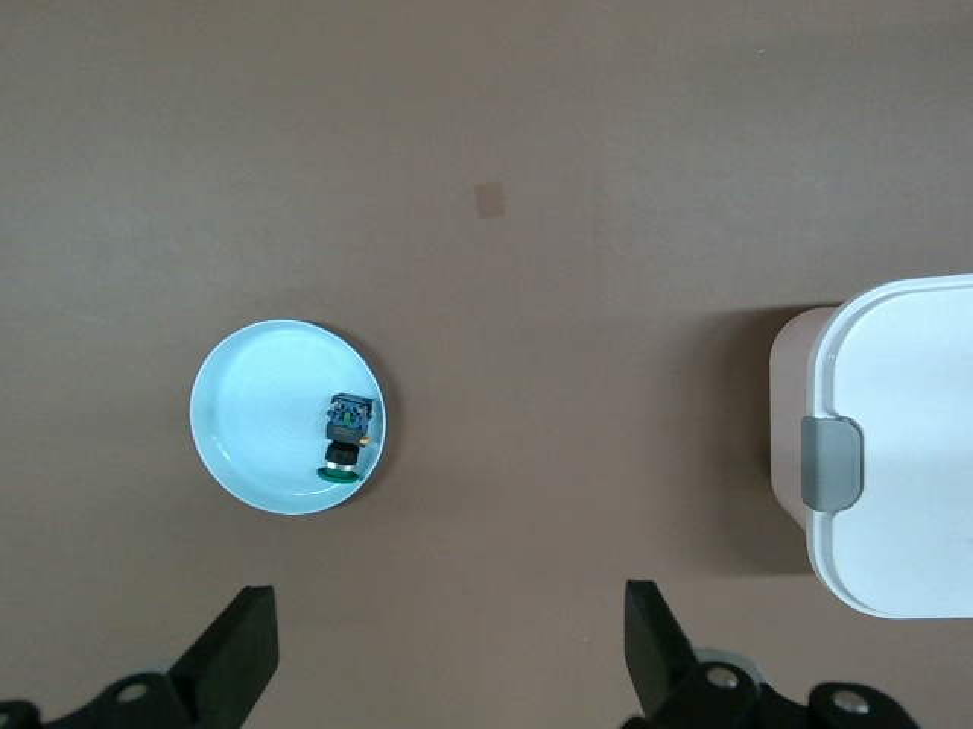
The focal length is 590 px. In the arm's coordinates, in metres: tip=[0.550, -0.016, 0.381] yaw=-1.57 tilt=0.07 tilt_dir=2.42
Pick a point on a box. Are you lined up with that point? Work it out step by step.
Box: at (896, 442)
Going straight down, the gripper lands at: (501, 377)
Gap right in the image ~ 0.265 m
Gap up in the image ~ -0.020 m
Image right, in the arm's axes = (cos(yaw), sin(yaw)) = (cos(-1.57), sin(-1.57)) = (0.001, -1.000)
Image up, in the arm's axes = (-sin(yaw), cos(yaw)) = (1.000, 0.001)
Move = gap right * image right + gap up * image up = 0.265 * (0.001, -1.000) + (-0.020) * (1.000, 0.001) = (-0.020, -0.265) m
Goal = tip + move = (0.550, -0.016) + (-0.020, -0.265) = (0.530, -0.281) m
Length of the move = sqrt((-0.020)**2 + (-0.265)**2) = 0.266 m
Lined up (within 0.02 m)? 0.266 >= 0.02, so no
